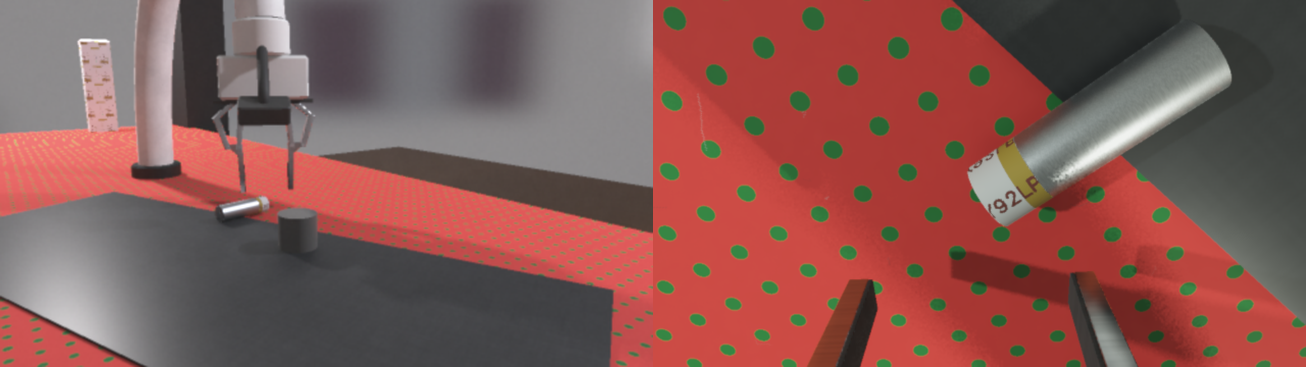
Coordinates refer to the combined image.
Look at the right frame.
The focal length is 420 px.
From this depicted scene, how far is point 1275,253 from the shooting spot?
14.7cm

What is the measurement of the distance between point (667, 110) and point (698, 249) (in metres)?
0.051

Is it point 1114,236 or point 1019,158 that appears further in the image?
point 1114,236

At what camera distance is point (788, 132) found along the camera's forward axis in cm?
13.2

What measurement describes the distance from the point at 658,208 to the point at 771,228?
1.48 inches

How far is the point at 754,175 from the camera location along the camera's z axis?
0.452 feet

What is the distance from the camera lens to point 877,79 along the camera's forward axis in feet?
0.410

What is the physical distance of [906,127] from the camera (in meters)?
0.131

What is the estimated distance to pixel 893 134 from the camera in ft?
0.432

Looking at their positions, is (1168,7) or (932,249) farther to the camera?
(932,249)

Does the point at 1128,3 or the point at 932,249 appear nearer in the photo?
the point at 1128,3

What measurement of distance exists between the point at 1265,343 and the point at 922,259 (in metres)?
0.141

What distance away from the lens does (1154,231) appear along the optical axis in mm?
146

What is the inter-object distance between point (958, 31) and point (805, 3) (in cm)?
4.3

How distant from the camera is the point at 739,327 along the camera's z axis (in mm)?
164

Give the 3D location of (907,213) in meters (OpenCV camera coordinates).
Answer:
(-0.025, 0.010, 0.143)

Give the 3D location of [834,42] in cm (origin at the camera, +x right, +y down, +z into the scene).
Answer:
(-4.2, -4.0, 12.1)
